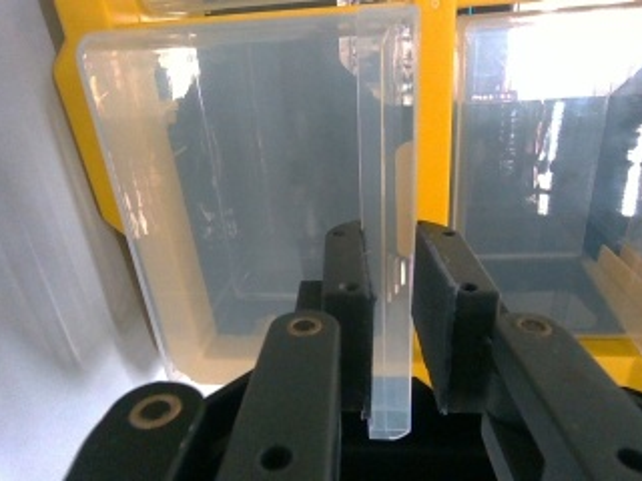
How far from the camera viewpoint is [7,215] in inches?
4.83

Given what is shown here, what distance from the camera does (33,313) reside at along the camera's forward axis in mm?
130

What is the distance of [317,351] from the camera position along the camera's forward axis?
66 mm

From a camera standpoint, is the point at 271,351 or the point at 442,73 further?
the point at 442,73

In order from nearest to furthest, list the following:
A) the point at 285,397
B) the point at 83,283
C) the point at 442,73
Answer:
the point at 285,397 < the point at 442,73 < the point at 83,283

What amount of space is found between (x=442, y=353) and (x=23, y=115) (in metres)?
0.130

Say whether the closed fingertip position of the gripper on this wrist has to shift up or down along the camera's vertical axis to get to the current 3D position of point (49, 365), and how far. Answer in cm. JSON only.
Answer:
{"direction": "down", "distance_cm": 3.1}

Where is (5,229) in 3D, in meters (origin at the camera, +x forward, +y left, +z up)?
(0.122, 0.085, 0.003)

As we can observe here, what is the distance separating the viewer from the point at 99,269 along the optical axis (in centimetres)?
15.5

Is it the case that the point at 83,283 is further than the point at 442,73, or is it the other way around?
the point at 83,283

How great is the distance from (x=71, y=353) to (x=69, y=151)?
65 millimetres

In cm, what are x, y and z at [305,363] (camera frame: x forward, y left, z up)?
(6.3, 0.2, -1.8)

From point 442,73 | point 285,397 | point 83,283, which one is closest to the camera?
point 285,397

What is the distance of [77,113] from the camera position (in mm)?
136

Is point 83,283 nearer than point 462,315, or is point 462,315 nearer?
point 462,315

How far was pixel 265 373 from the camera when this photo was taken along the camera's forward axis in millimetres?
61

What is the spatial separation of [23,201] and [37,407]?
0.196 ft

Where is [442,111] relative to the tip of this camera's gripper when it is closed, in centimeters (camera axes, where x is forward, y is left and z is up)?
(1.3, -1.9, 4.4)

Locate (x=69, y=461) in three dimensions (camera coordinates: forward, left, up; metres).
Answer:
(0.142, 0.079, -0.070)

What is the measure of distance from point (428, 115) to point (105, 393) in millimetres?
144

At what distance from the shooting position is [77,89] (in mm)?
130

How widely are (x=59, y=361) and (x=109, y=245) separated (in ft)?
0.136

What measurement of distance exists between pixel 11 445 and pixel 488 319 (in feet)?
0.428

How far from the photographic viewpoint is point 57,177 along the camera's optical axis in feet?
0.455

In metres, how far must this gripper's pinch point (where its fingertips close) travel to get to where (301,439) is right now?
0.066

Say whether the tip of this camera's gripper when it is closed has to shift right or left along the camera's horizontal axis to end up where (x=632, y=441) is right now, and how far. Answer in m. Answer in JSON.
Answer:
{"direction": "right", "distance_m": 0.020}

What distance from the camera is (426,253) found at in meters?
0.091
